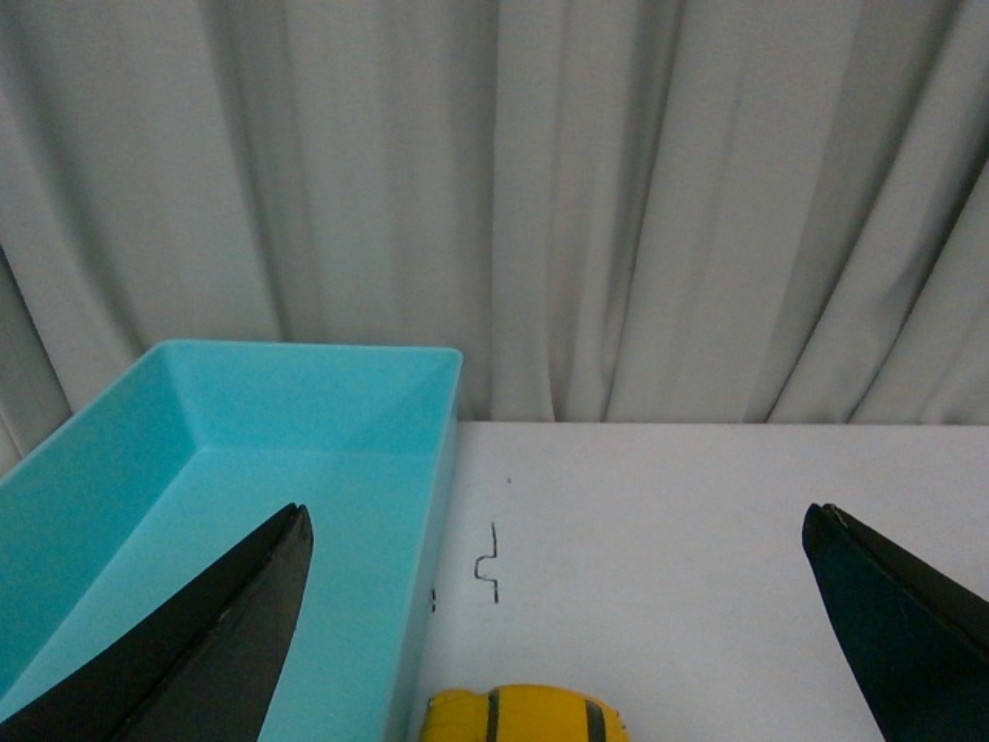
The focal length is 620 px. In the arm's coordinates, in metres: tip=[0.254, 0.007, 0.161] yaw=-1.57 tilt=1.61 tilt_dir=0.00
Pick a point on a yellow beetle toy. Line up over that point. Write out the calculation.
Yellow beetle toy: pixel (526, 718)
Spot straight below the gripper: below the image
Gap right in the image ≈ 0.013 m
Gap up in the image ≈ 0.110 m
Image right, in the arm's axes = (cos(yaw), sin(yaw)) = (cos(-1.57), sin(-1.57)) = (0.001, -1.000)
Image up, in the arm's axes = (-sin(yaw), cos(yaw)) = (1.000, 0.001)
Move = gap right · image right + gap up · image up = 0.013 · (0.001, -1.000) + 0.110 · (1.000, 0.001) = (0.110, -0.013) m
Goal = tip + move = (0.254, 0.007) + (0.110, -0.013) = (0.364, -0.006) m
Distance to move = √(0.110² + (-0.013)²) = 0.111 m
Lined up before moving (within 0.02 m)? 0.111 ≥ 0.02, so no
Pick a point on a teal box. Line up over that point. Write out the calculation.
Teal box: pixel (311, 353)
Spot straight below the gripper: below the image
Gap right in the image ≈ -0.146 m
Gap up in the image ≈ 0.357 m
Image right, in the arm's axes = (cos(yaw), sin(yaw)) = (cos(-1.57), sin(-1.57)) = (0.001, -1.000)
Image up, in the arm's axes = (-sin(yaw), cos(yaw)) = (1.000, 0.001)
Move = gap right · image right + gap up · image up = -0.146 · (0.001, -1.000) + 0.357 · (1.000, 0.001) = (0.357, 0.146) m
Goal = tip + move = (0.254, 0.007) + (0.357, 0.146) = (0.611, 0.153) m
Distance to move = √(0.357² + 0.146²) = 0.386 m
Lined up before moving (within 0.02 m)? 0.386 ≥ 0.02, so no
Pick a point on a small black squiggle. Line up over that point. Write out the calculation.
Small black squiggle: pixel (478, 566)
Spot straight below the gripper: below the image
Gap right in the image ≈ -0.013 m
Gap up in the image ≈ 0.241 m
Image right, in the arm's axes = (cos(yaw), sin(yaw)) = (cos(-1.57), sin(-1.57)) = (0.001, -1.000)
Image up, in the arm's axes = (-sin(yaw), cos(yaw)) = (1.000, 0.001)
Move = gap right · image right + gap up · image up = -0.013 · (0.001, -1.000) + 0.241 · (1.000, 0.001) = (0.241, 0.013) m
Goal = tip + move = (0.254, 0.007) + (0.241, 0.013) = (0.495, 0.020) m
Distance to move = √(0.241² + 0.013²) = 0.241 m
Lined up before moving (within 0.02 m)? 0.241 ≥ 0.02, so no
